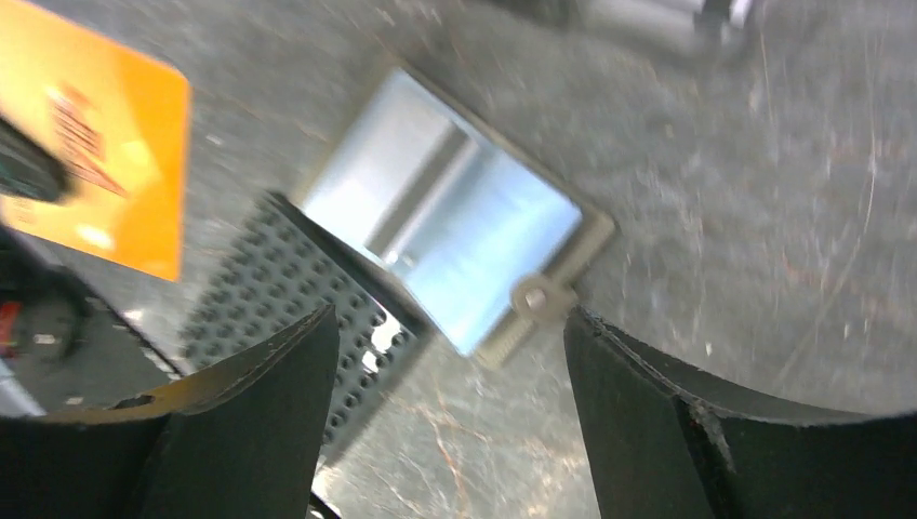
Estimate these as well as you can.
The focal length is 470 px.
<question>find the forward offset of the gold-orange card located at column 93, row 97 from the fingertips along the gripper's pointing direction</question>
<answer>2.4 centimetres</answer>
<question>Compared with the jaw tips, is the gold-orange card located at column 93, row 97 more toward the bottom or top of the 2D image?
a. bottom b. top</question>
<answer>b</answer>
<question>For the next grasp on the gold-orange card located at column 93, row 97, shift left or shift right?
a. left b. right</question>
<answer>a</answer>
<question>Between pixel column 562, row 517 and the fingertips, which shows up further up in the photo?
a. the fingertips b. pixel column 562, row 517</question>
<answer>a</answer>
